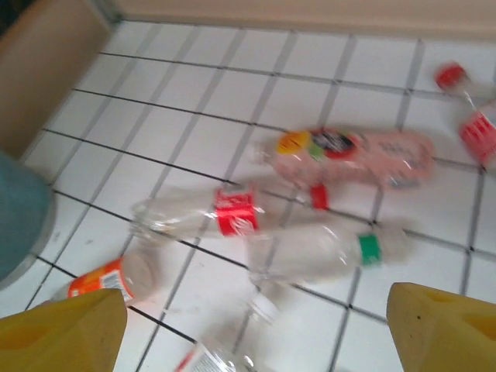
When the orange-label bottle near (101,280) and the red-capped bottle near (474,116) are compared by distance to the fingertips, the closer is the orange-label bottle.
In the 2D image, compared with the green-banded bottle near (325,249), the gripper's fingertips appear lower.
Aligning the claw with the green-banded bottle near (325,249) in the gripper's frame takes 0.081 m to the right and 0.133 m down.
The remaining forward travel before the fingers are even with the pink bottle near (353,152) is 0.254 m.
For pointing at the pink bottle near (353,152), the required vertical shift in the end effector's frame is down.
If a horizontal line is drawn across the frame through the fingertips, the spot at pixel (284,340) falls below it.
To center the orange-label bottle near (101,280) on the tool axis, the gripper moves 0.168 m to the left and 0.173 m down.
